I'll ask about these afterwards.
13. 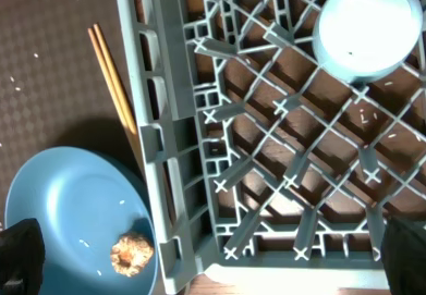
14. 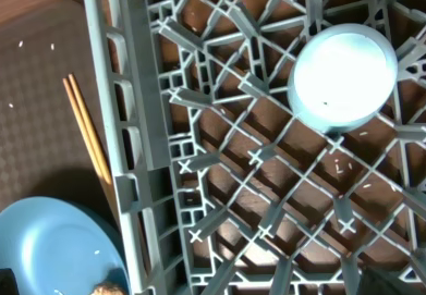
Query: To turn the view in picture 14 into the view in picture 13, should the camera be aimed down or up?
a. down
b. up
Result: a
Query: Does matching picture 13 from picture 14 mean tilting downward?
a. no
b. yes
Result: b
